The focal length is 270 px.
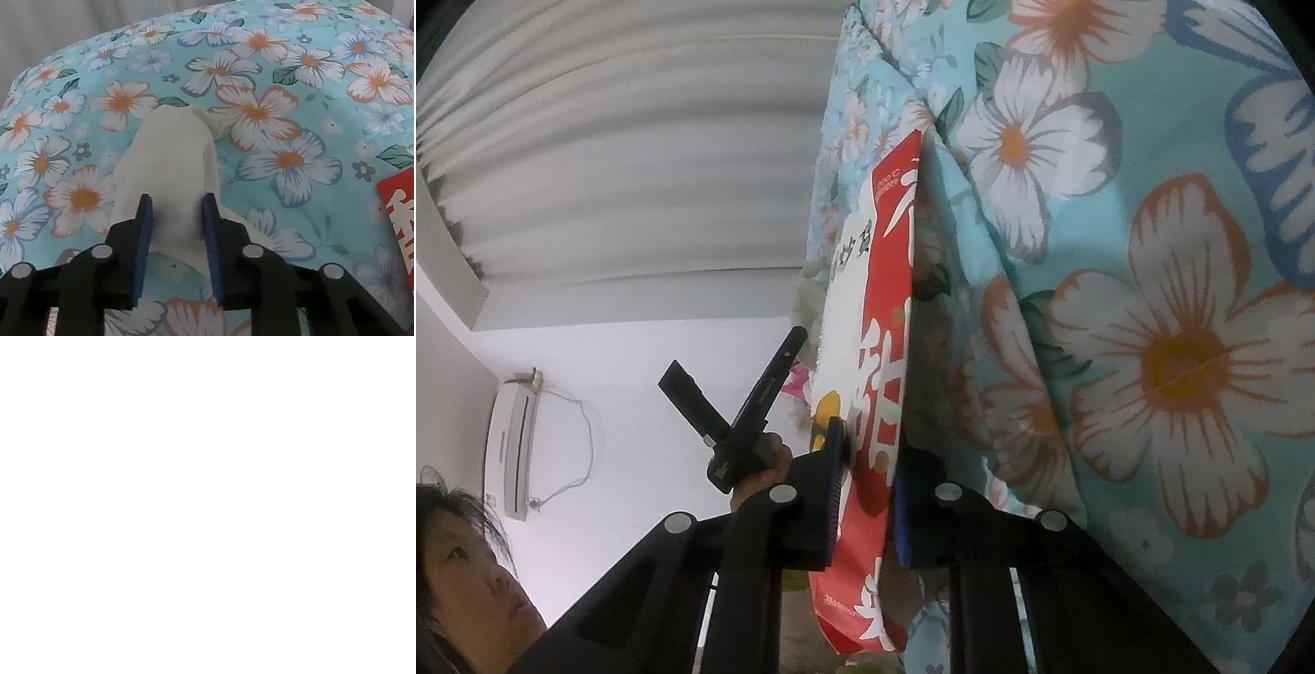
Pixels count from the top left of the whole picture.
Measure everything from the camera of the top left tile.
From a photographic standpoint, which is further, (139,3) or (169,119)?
(139,3)

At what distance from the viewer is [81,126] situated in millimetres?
222

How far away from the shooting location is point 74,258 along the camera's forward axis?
7.3 cm

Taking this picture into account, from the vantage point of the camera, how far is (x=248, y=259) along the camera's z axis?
80 millimetres

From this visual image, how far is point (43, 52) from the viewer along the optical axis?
2.769 feet

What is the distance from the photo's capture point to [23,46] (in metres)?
0.783

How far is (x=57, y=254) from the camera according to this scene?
5.94 inches

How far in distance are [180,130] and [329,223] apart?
10.6 cm

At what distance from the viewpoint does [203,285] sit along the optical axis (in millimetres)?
137

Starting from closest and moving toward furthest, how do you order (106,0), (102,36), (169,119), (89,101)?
(169,119)
(89,101)
(102,36)
(106,0)

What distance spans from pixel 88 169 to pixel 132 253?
131mm

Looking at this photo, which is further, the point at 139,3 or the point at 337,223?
the point at 139,3

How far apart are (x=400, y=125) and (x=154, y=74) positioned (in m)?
0.239

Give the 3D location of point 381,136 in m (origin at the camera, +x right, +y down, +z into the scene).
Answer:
(0.138, -0.020, 0.176)

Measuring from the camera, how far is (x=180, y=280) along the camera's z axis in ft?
0.458

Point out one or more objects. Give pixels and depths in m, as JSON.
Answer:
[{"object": "floral bedspread", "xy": [307, 87], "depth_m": 0.216}, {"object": "crumpled white tissue", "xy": [167, 165], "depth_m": 0.138}]

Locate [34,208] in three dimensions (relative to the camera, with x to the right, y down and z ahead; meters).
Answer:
(-0.132, 0.035, 0.174)

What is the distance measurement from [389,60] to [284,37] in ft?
0.417
